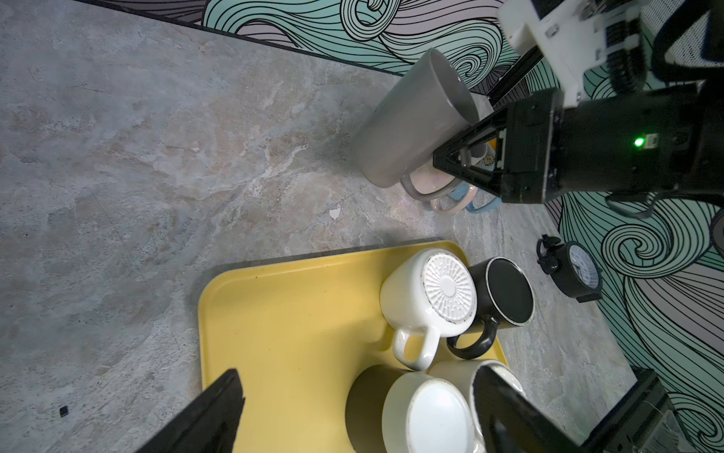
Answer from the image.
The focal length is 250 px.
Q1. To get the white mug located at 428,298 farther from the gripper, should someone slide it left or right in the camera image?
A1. Right

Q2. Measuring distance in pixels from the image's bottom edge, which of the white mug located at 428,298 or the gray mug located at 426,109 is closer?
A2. The white mug

